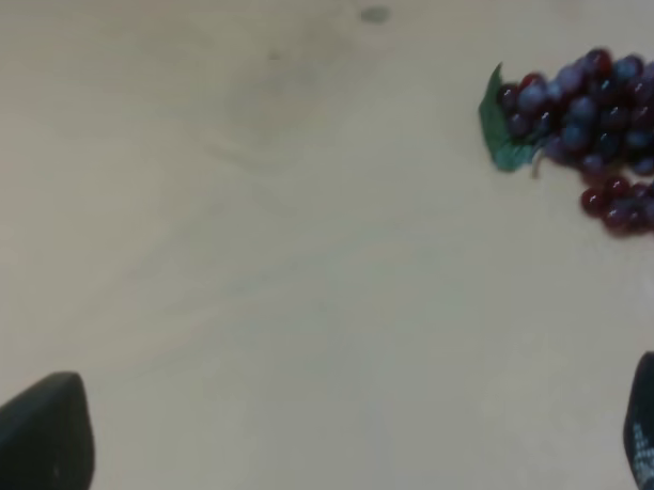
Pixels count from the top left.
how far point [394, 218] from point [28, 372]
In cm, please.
26.2
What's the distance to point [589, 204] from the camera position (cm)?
45.2
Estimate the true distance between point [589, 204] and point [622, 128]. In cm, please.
5.4
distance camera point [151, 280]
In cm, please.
44.3
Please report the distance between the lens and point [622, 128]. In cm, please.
43.4
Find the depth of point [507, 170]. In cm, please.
47.8
